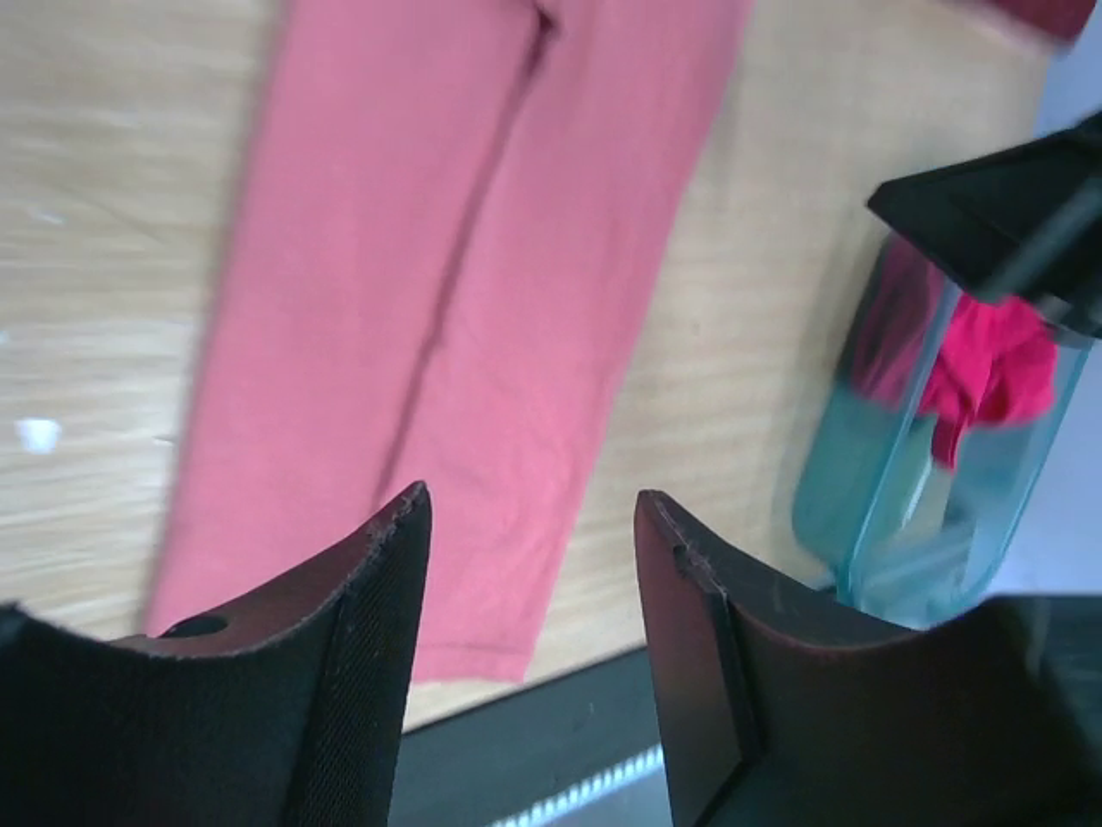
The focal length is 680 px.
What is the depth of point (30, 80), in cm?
25.1
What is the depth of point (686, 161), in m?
0.416
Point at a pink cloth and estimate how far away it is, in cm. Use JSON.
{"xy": [472, 167], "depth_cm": 34.7}
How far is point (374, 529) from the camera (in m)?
0.117
